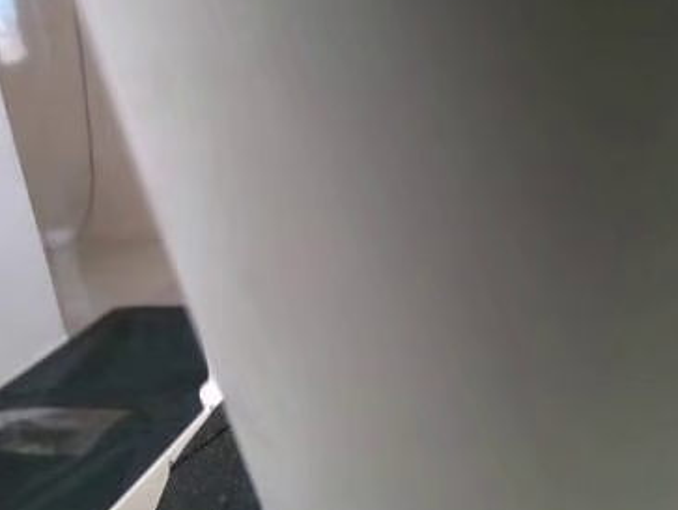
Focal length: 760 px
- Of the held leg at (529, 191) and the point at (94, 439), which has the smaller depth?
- Between the point at (94, 439) and the held leg at (529, 191), the nearer to the camera turns out to be the held leg at (529, 191).
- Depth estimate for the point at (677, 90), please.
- The point at (677, 90) appears at a camera distance of 41 mm.
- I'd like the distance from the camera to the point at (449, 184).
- The picture puts the point at (449, 184) at a depth of 44 mm.
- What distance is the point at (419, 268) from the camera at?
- From the viewpoint of this photo, the point at (419, 268) is 47 mm away.
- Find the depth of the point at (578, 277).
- The z-distance from the camera to the point at (578, 277) is 46 mm.
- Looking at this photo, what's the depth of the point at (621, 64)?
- Looking through the camera, the point at (621, 64) is about 40 mm away.
